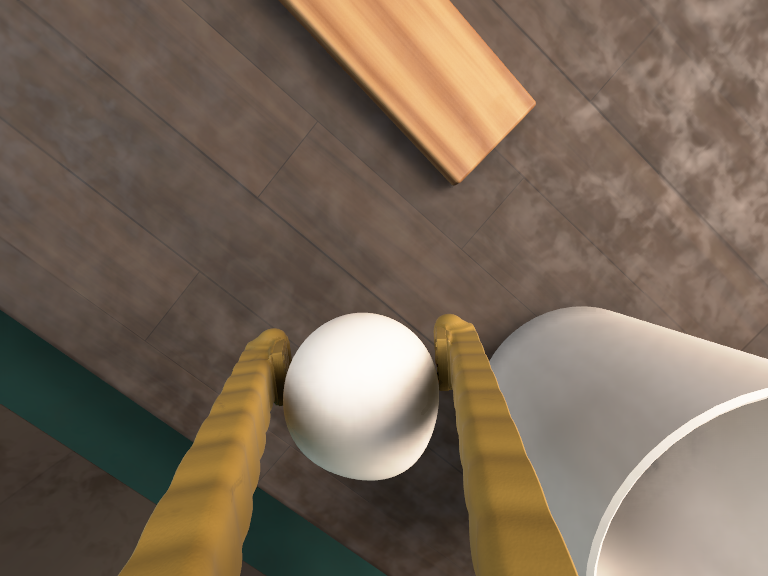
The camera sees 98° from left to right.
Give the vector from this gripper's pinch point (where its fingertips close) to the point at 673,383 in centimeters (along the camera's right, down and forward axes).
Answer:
(24.9, 3.4, 4.1)

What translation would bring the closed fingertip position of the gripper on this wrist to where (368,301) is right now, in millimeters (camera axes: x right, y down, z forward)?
(-8, -24, 249)

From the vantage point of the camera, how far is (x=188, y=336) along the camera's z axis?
47.4cm

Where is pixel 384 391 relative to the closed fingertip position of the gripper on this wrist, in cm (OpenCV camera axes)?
(1.4, 0.4, -7.7)

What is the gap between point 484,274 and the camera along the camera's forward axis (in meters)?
0.48

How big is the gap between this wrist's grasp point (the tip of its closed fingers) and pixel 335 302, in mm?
254

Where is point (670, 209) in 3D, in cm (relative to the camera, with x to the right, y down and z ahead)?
(41.0, -11.2, 47.6)

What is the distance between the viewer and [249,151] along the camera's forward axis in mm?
440

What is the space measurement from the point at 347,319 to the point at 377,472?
7.6cm

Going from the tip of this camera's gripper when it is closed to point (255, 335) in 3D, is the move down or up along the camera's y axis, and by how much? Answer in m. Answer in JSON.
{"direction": "down", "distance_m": 0.025}

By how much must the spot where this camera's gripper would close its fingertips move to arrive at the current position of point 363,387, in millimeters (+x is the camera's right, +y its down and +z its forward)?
(5, 2, -79)

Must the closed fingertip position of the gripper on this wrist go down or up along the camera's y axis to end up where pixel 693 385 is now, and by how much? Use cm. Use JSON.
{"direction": "down", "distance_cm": 3.3}

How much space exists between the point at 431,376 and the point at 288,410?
2.95 inches

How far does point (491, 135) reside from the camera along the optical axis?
42.1 centimetres

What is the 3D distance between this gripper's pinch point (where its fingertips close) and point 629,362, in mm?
263

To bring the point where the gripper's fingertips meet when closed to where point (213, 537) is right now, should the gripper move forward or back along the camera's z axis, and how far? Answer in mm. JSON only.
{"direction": "back", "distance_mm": 151}

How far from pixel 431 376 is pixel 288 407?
75mm

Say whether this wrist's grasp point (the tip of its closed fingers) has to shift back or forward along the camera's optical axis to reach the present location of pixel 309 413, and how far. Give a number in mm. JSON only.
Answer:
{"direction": "back", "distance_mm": 76}

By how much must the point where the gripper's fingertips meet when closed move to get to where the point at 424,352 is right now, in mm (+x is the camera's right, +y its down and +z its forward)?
(36, -8, -48)

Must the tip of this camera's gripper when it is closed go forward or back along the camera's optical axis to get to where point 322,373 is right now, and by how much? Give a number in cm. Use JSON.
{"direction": "back", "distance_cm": 7.4}
